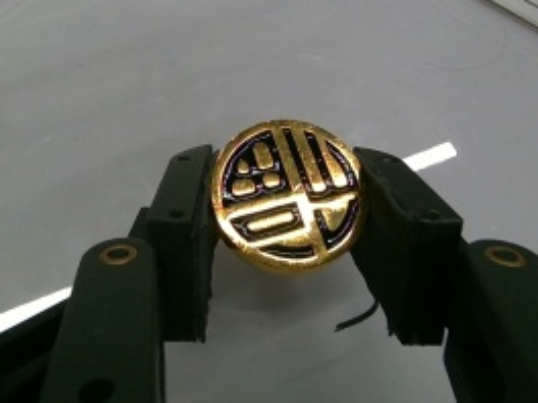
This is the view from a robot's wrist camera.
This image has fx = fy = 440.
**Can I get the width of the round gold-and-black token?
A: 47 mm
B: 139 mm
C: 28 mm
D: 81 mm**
C

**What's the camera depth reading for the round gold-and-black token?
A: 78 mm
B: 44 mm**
A

